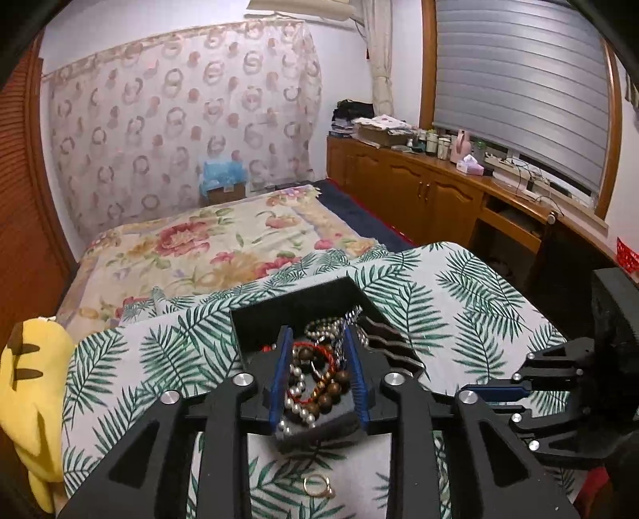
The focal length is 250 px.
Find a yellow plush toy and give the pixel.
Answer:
(28,382)

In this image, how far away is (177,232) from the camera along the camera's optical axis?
3.327ft

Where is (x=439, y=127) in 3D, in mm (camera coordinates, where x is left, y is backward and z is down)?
(-938, -1506, -1129)

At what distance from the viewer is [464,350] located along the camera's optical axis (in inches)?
9.54

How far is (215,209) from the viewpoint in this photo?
3.879 ft

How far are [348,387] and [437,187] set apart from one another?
1.382 m

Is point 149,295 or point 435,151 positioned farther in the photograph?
point 435,151

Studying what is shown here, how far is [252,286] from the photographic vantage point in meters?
0.728

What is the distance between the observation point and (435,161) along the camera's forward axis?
135.7cm

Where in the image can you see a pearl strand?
[295, 407]

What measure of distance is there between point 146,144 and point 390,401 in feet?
6.780

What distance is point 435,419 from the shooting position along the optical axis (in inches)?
2.48

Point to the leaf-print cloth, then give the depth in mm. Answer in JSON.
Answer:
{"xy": [458, 304], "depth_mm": 303}

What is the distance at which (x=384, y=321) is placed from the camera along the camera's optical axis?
0.691ft

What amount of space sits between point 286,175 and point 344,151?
0.543 meters

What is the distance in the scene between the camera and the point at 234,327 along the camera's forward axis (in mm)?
198

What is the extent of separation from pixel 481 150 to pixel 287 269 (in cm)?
145.3

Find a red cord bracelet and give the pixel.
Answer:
(320, 350)

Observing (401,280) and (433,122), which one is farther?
(433,122)

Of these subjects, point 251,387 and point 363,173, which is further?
point 363,173

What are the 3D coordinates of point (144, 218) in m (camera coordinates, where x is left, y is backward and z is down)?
(1.426, -1.601, -0.432)

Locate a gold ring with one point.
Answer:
[317, 486]

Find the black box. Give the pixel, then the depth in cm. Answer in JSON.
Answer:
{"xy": [255, 318], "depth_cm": 22.7}
